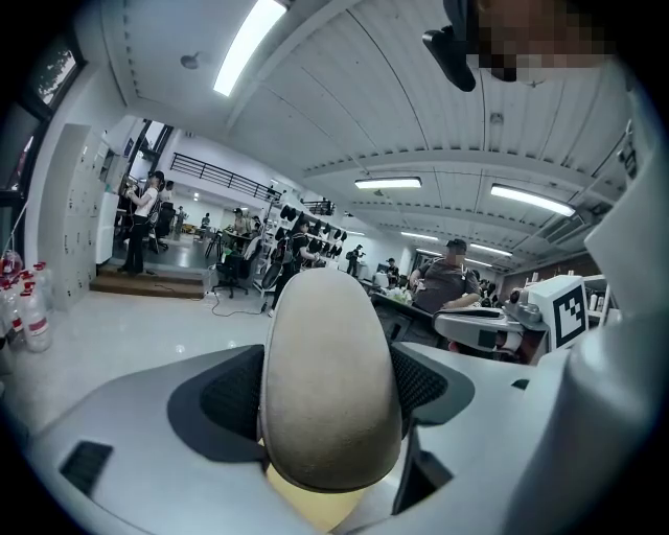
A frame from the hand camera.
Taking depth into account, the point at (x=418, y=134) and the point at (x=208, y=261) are 458 cm apart.
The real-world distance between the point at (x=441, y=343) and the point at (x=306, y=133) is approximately 299 cm.
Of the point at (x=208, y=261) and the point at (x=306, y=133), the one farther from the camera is the point at (x=208, y=261).
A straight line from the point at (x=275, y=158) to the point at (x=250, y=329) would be 337 cm long.
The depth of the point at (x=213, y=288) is 243 cm.
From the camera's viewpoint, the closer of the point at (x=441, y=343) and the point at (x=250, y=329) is the point at (x=441, y=343).
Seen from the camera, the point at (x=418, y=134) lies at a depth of 149 cm.
